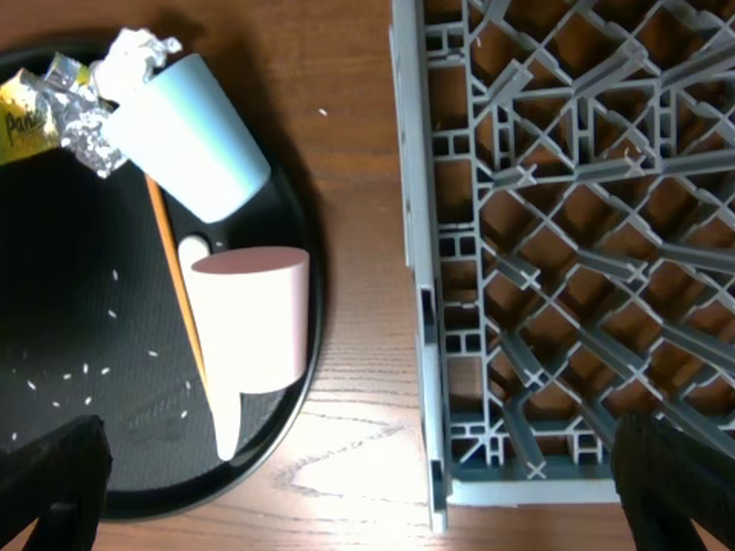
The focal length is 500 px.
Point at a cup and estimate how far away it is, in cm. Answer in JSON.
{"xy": [175, 129], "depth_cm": 28.5}
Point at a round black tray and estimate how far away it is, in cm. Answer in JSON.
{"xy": [5, 239], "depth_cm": 38.2}
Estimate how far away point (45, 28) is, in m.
0.359
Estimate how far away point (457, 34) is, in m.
0.316
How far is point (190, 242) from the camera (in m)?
0.363
